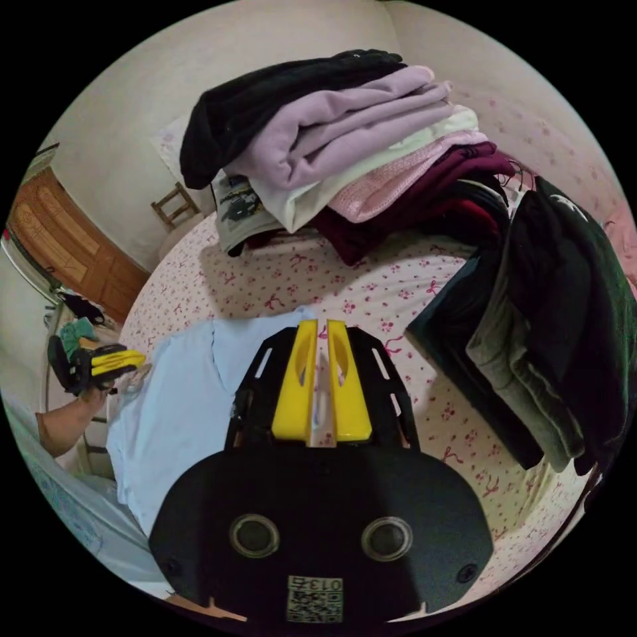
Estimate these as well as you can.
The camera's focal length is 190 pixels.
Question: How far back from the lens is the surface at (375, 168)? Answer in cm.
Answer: 15.6 cm

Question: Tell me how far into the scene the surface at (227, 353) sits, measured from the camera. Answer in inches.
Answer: 10.5 in

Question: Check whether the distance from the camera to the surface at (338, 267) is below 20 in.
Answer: yes

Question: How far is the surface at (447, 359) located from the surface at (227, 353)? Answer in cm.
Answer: 30.2 cm

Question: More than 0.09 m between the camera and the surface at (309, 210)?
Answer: yes

